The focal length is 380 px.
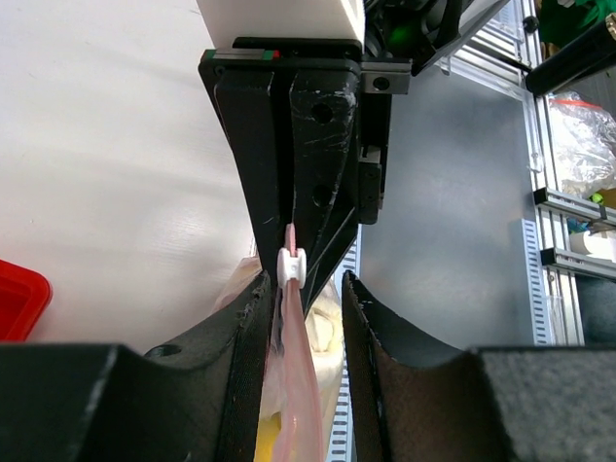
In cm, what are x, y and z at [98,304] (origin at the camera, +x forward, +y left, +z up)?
(40.8, 22.6, -8.0)

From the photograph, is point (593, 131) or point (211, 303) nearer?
point (211, 303)

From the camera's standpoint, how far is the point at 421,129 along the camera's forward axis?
66.6 cm

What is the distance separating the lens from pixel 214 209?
0.486 meters

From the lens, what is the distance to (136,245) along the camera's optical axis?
0.439 meters

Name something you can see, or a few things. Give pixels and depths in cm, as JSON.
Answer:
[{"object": "small white plastic slider", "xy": [290, 266], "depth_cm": 15.7}, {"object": "thin pinkish-red zipper strip", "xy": [297, 386], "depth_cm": 15.3}]

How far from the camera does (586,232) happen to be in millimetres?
743

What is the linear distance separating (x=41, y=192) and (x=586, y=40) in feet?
3.063

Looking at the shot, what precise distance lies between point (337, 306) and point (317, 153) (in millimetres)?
110

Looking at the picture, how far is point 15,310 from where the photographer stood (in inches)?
14.95

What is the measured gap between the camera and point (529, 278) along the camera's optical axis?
663 millimetres

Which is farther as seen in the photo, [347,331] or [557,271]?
[557,271]

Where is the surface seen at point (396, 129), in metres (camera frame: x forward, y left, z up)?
(0.643, -0.150, 0.171)

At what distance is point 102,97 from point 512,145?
0.718 meters

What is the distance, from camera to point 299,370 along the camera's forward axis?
0.153 m

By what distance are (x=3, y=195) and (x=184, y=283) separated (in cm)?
21.0

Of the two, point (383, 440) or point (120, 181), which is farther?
point (120, 181)

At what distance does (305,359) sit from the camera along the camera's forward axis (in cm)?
15.3
